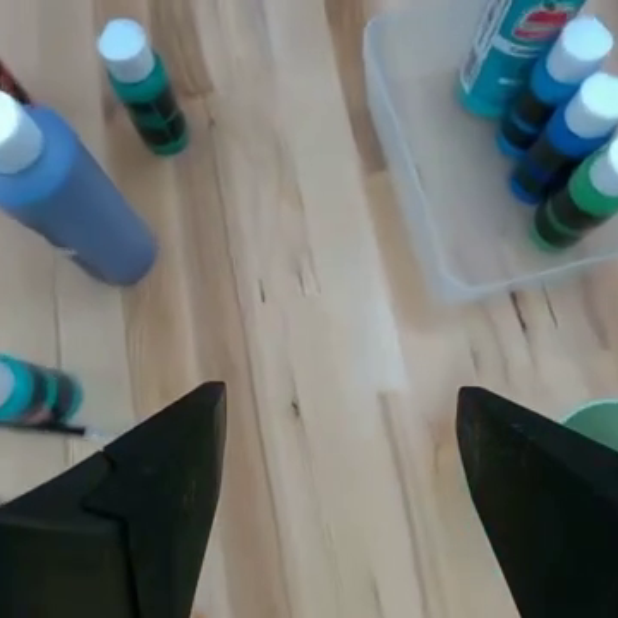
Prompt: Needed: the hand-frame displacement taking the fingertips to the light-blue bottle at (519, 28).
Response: Right: 4.5 inches; up: 3.8 inches; forward: 9.7 inches

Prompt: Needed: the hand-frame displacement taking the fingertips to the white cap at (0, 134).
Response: Left: 5.0 inches; up: 1.8 inches; forward: 5.3 inches

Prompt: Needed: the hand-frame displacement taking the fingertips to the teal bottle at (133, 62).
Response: Left: 3.9 inches; up: 3.0 inches; forward: 9.4 inches

